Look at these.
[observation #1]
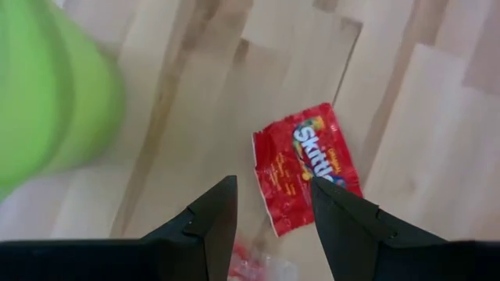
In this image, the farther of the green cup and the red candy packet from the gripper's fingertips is the green cup.
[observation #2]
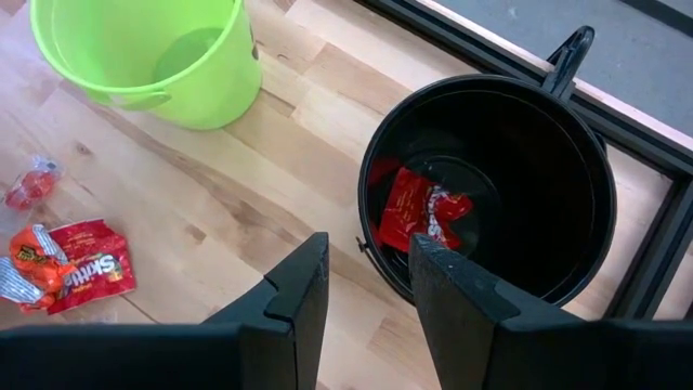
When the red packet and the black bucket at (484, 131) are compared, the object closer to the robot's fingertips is the black bucket.
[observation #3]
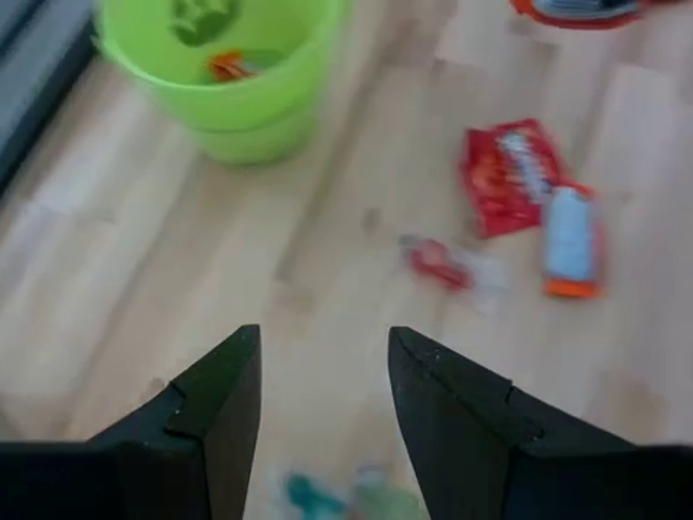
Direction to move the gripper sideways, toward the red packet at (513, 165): right.
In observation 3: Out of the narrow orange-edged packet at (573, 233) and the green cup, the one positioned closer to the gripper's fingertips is the green cup.
